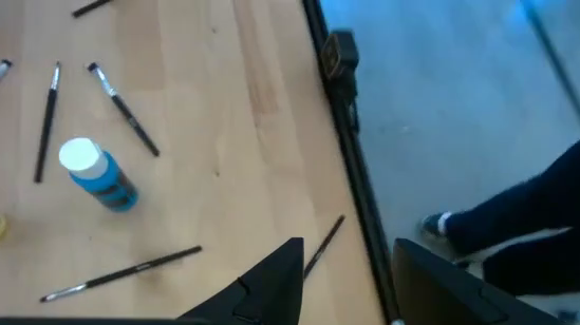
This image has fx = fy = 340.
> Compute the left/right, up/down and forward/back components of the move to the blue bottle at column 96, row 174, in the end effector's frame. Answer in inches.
left: 7.1; down: 0.8; forward: 6.1
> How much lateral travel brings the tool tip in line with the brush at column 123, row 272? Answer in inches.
left: 7.6
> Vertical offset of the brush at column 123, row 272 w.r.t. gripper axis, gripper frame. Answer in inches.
down: 4.9
